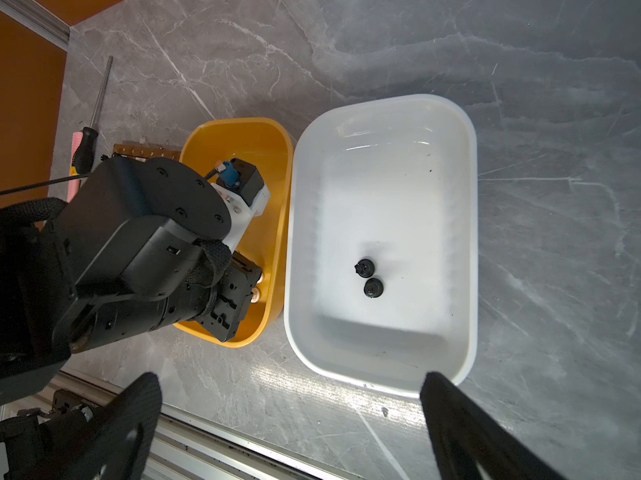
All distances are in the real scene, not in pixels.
Question: Say how far point (385, 426) is from point (414, 231). A rough figure will do.
Answer: 8 in

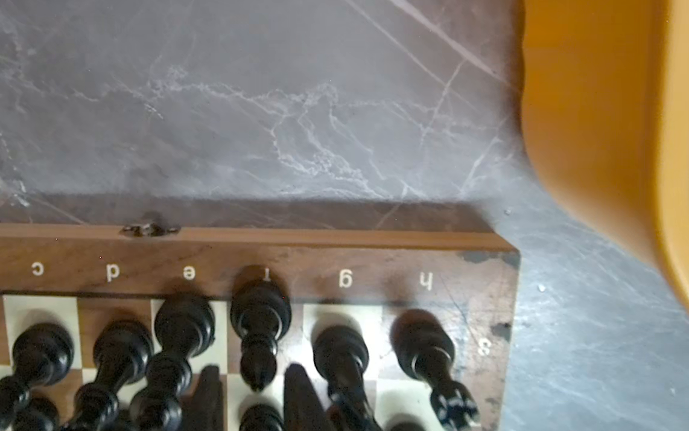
Question: Say how far point (193, 278) is from point (571, 3). A rough figure will do.
Answer: 5 in

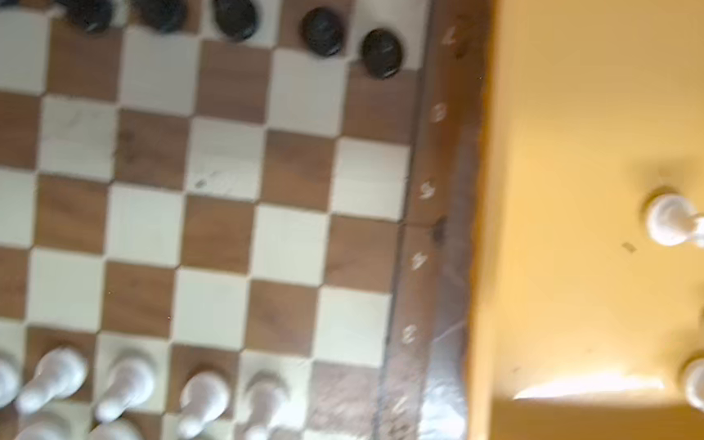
Question: Say how far point (684, 421) is from point (346, 370). A rough figure will do.
Answer: 5 in

